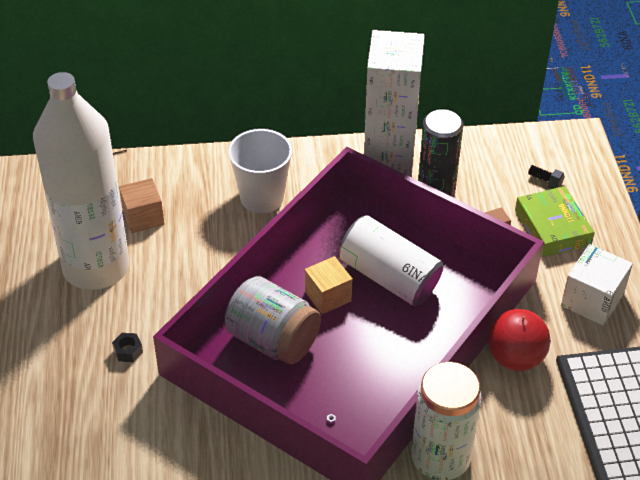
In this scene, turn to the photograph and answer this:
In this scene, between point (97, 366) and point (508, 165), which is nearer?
point (97, 366)

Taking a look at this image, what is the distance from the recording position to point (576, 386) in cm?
148.7

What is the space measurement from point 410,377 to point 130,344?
347 mm

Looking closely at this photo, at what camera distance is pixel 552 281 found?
1.619m

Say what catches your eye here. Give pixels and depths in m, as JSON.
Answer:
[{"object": "nut", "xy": [126, 341], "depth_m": 1.538}, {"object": "jar", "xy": [445, 421], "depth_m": 1.325}]

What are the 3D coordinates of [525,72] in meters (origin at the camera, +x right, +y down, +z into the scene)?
(0.354, -0.289, 2.153)

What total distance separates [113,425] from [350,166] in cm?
48.2

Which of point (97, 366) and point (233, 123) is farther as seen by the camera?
point (233, 123)

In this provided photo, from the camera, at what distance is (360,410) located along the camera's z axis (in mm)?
1476

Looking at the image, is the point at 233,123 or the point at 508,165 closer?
the point at 508,165

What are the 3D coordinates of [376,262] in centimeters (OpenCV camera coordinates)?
(7.1, 2.8, 155.8)

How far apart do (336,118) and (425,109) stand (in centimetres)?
15.7

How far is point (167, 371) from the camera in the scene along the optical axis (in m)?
1.493

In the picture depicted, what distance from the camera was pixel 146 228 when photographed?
167.6 cm

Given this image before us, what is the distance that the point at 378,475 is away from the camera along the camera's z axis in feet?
4.598

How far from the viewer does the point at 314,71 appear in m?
2.104

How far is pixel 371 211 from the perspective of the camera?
1.699 meters

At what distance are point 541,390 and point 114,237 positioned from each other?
0.558m
